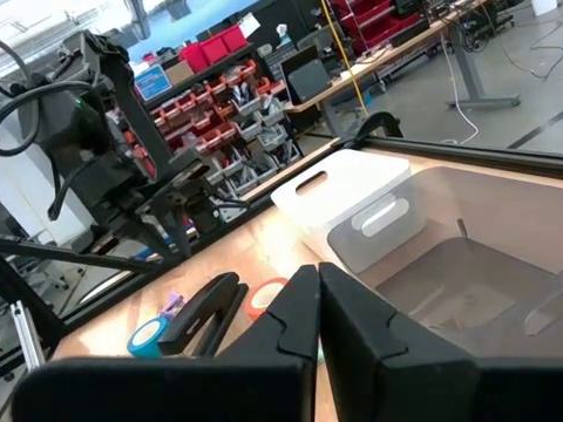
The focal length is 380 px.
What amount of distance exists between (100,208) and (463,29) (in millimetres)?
3052

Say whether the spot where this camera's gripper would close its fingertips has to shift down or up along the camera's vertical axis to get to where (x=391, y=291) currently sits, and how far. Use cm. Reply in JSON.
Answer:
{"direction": "down", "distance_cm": 6.2}

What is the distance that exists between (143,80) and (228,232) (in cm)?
174.7

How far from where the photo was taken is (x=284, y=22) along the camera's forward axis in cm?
478.7

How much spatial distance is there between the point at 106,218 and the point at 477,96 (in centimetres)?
331.4

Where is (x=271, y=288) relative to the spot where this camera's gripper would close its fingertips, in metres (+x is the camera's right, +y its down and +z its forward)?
(-0.022, 0.075, 0.350)

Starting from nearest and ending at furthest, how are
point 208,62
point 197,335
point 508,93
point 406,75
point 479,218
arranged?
point 479,218 < point 197,335 < point 208,62 < point 508,93 < point 406,75

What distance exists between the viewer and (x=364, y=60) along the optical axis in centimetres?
264.4

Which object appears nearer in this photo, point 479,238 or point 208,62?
point 479,238

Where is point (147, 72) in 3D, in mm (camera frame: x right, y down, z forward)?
(-773, -798, 2162)

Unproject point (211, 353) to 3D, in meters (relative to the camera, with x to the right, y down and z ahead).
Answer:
(-0.081, 0.165, 0.435)

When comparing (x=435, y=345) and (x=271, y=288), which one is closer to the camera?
(x=435, y=345)

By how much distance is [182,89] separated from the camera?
2.258 metres

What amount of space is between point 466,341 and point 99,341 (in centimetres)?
60.6

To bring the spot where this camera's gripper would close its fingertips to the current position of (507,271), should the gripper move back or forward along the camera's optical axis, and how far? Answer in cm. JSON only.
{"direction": "forward", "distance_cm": 21.8}

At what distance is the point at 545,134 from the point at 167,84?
2222 mm

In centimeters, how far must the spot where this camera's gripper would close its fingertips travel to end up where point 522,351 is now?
17.7

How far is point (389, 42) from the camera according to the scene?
105.43 inches

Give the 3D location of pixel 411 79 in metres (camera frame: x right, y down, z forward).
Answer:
(1.666, -1.701, 4.892)

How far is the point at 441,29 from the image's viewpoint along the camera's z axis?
255.2 centimetres

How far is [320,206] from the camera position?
1.569 ft

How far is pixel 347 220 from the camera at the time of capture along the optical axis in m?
0.390

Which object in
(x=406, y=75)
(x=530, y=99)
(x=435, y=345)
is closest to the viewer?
(x=435, y=345)

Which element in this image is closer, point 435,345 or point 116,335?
point 435,345

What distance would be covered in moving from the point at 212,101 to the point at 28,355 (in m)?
1.918

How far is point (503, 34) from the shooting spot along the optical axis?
4.167 meters

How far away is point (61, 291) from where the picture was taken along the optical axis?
4.472 metres
